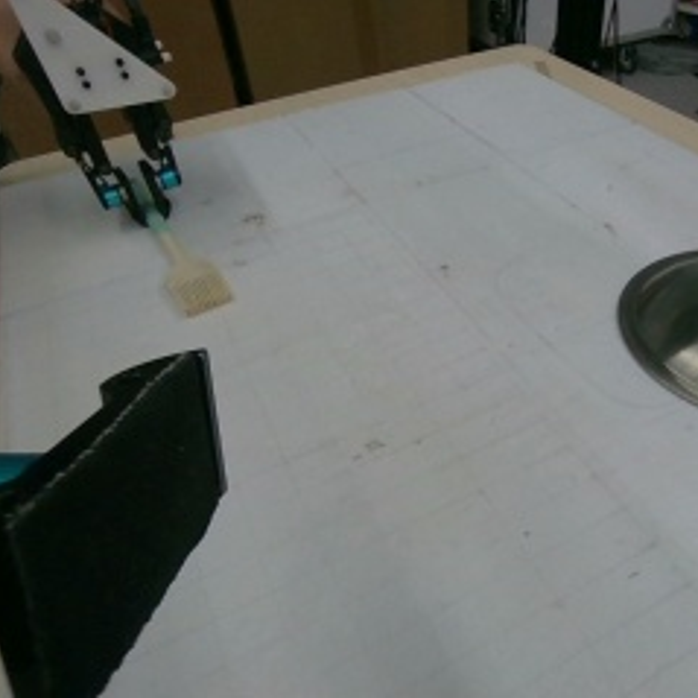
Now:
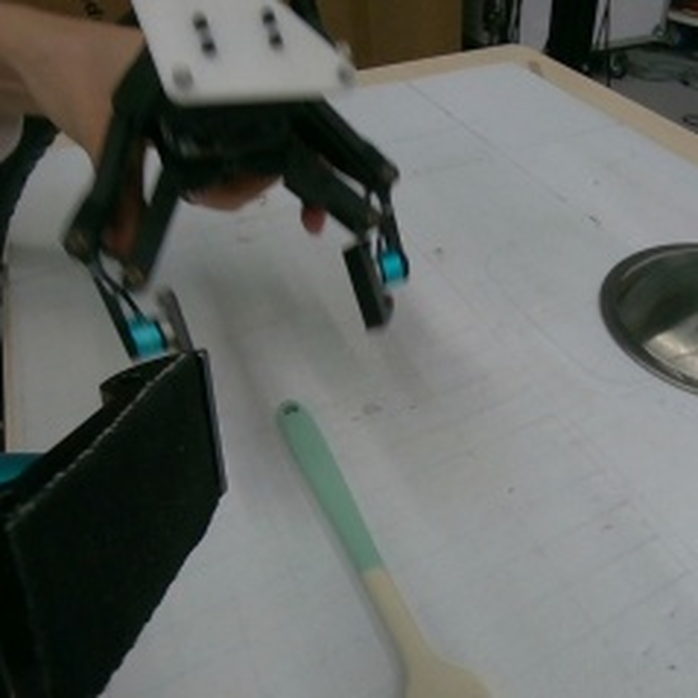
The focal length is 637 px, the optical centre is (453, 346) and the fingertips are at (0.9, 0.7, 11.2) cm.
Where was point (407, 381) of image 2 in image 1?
[411, 412]
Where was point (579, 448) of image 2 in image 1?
[601, 483]
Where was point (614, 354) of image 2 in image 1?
[635, 375]
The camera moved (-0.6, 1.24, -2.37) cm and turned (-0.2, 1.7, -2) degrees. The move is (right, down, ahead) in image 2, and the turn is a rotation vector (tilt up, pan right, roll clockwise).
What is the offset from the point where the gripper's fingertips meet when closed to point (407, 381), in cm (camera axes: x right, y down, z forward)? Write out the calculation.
In image 1: (411, 412)
Lens distortion: small
Without the rotation = (411, 412) rotated by (0.2, -1.7, 2) degrees = (390, 408)
Disparity in y = 408 - 381 = 27 px
Pixels from centre = 408 - 346 = 62 px
Depth = (focal length × move down - pixels from centre × move ahead) / disparity = (637 × 1.24 - 62 × (-2.37)) / 27 = (789.88 - (-146.94)) / 27 = 936.82 / 27 = 34.7 cm
Right of the camera = (x - centre x) × depth / focal length = (407 - 453) × 34.7 / 637 = -2.5 cm
Down from the camera = (y - centre y) × depth / focal length = (381 - 346) × 34.7 / 637 = 1.9 cm
Offset = (right, down, depth) - fingertips = (-2.5, 1.9, 34.7) - (0.9, 0.7, 11.2) = (-3.4, 1.2, 23.5) cm
Is that point where the fingertips would close? no
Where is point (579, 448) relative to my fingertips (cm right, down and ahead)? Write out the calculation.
In image 1: (601, 483)
Lens distortion: small
Without the rotation = (601, 483) rotated by (0.2, -1.7, 2) degrees = (576, 485)
Disparity in y = 485 - 448 = 37 px
Pixels from centre = 485 - 346 = 139 px
Depth = (focal length × move down - pixels from centre × move ahead) / disparity = (637 × 1.24 - 139 × (-2.37)) / 37 = (789.88 - (-329.43)) / 37 = 1119.31 / 37 = 30.3 cm
Right of the camera = (x - centre x) × depth / focal length = (579 - 453) × 30.3 / 637 = 6.0 cm
Down from the camera = (y - centre y) × depth / focal length = (448 - 346) × 30.3 / 637 = 4.9 cm
Offset = (right, down, depth) - fingertips = (6.0, 4.9, 30.3) - (0.9, 0.7, 11.2) = (5.1, 4.2, 19.1) cm
Is that point where the fingertips would close? no
